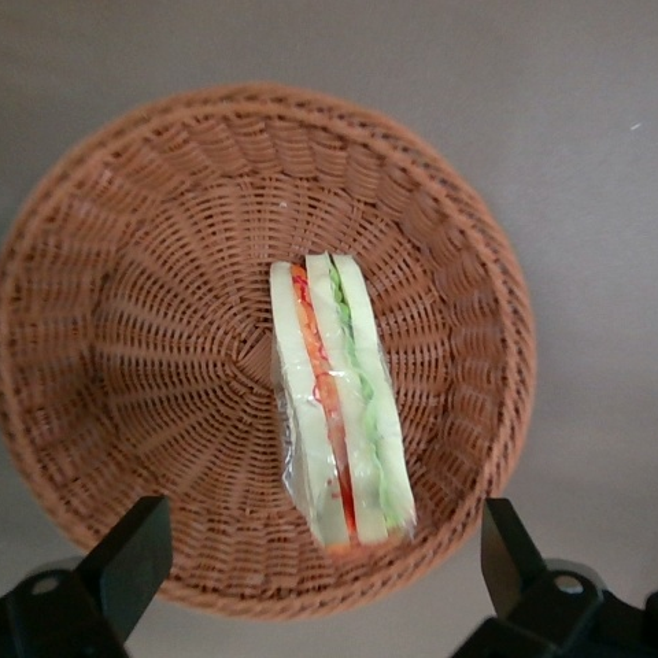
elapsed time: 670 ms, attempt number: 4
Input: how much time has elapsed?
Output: 670 ms
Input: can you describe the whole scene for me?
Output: a round brown wicker basket sits on a plain gray surface with a wrapped sandwich inside it. the sandwich has white bread with red-orange and green fillings. two black gripper fingers poke in from the bottom corners.
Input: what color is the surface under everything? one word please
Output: gray
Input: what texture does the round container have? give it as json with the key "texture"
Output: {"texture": "woven"}
Input: offset fingertips→the basket seen at (107,357), gripper frame, all three axes
Output: Left by 14.6 centimeters, up by 1.3 centimeters, forward by 16.4 centimeters.
Input: How far in front of the end effector tip, along its axis, is the sandwich seen at (339,402)?
Output: 8.1 centimeters.
